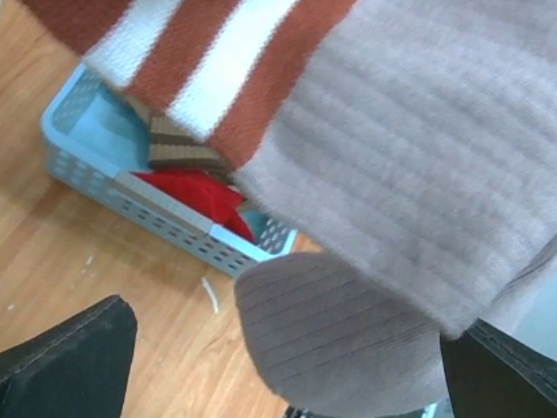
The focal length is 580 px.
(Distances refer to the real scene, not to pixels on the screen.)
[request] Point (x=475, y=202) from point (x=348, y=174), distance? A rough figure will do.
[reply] About 0.03 metres
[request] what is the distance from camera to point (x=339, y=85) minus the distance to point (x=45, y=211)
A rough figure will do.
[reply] About -0.35 metres
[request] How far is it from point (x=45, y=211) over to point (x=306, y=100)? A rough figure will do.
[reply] About 0.40 metres
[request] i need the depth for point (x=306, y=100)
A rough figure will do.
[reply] About 0.13 metres
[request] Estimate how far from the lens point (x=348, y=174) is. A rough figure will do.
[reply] About 0.13 metres
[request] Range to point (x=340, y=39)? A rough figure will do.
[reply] About 0.13 metres
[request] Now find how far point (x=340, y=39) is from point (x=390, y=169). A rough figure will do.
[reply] About 0.03 metres
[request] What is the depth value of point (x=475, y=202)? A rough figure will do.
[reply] About 0.12 metres
